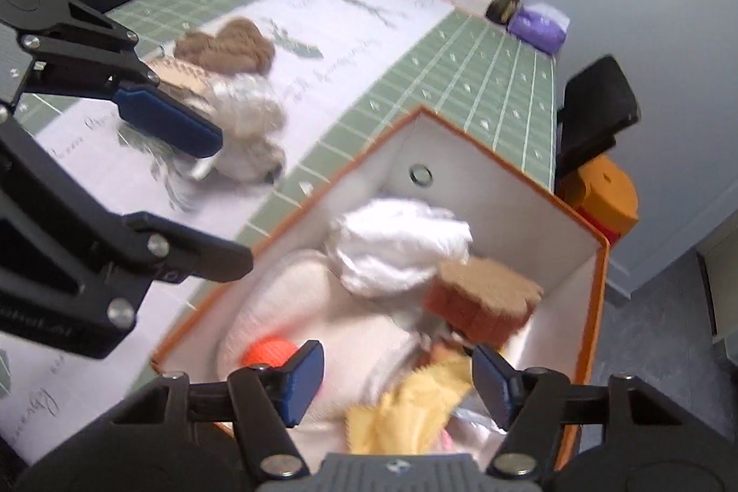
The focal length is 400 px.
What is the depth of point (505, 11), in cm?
90.2
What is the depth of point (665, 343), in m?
1.617
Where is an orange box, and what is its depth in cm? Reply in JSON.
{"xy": [591, 323], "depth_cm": 26.8}
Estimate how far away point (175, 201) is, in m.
0.324
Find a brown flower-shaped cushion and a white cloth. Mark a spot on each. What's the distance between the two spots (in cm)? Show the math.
Brown flower-shaped cushion: at (480, 297), depth ≈ 27.8 cm
White cloth: at (401, 249), depth ≈ 30.4 cm
Difference in the image plane ≈ 6.6 cm
Depth difference = 30.4 − 27.8 = 2.6 cm
Total distance = √(difference in the image plane² + depth difference²) = √(6.6² + 2.6²) = 7.1 cm
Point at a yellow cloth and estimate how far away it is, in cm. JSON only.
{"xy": [411, 408], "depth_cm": 24.9}
